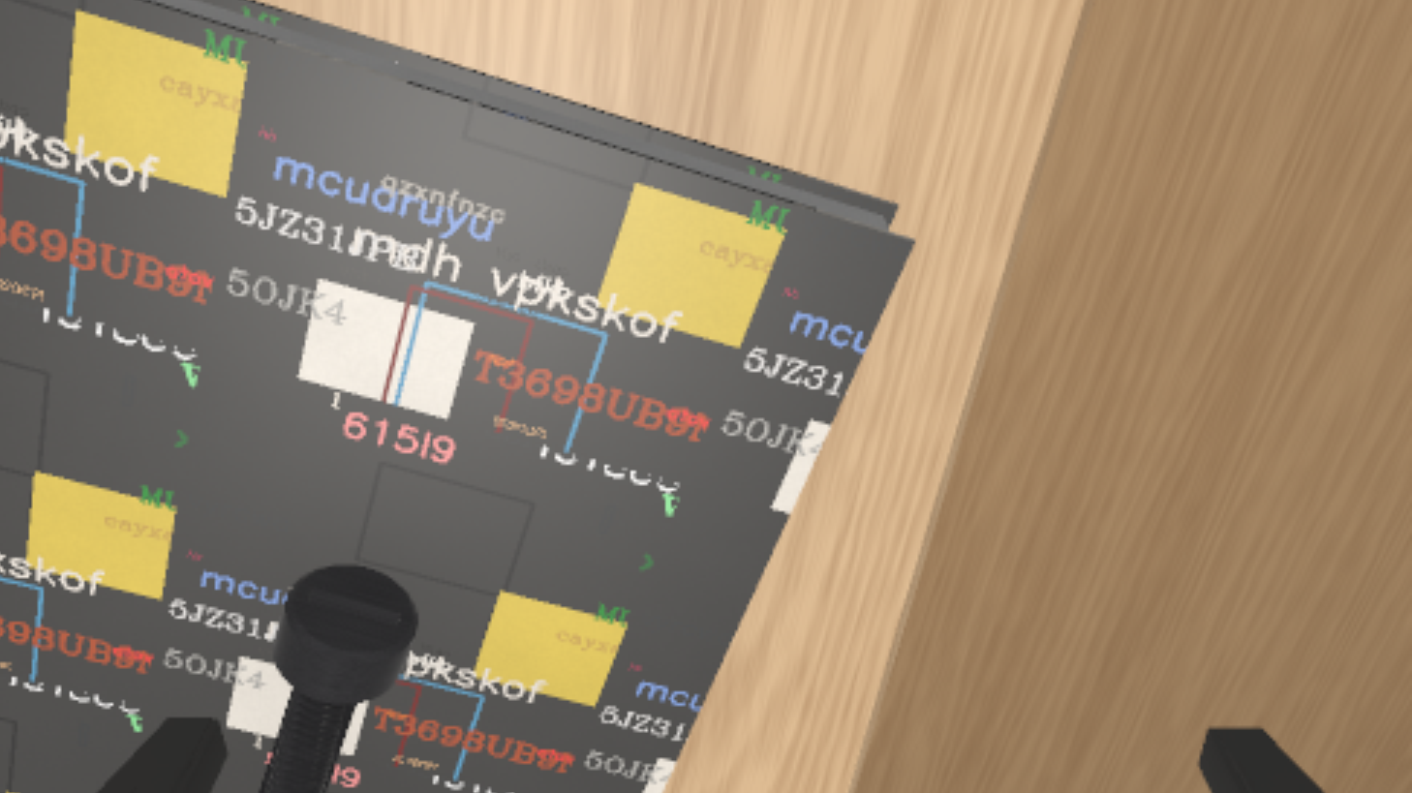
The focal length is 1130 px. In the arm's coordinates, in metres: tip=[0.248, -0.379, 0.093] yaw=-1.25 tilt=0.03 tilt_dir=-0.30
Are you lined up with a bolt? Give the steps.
Bolt: at (329, 660)
Where the gripper would land: (698, 392)
Gap right in the picture ≈ -0.050 m
Gap up in the picture ≈ -0.031 m
Picture right, in the arm's axes = (cos(yaw), sin(yaw)) = (cos(-1.25), sin(-1.25)) = (0.315, -0.949)
Picture up, in the arm's axes = (-sin(yaw), cos(yaw)) = (0.949, 0.315)
Move = gap right · picture right + gap up · picture up = -0.050 · (0.315, -0.949) + (-0.031) · (0.949, 0.315) = (-0.045, 0.038) m
New position = tip + move = (0.248, -0.379) + (-0.045, 0.038) = (0.203, -0.341) m
Distance to move = √((-0.045)² + 0.038²) = 0.059 m
Lined up (within 0.02 m)? 0.059 ≥ 0.02, so no
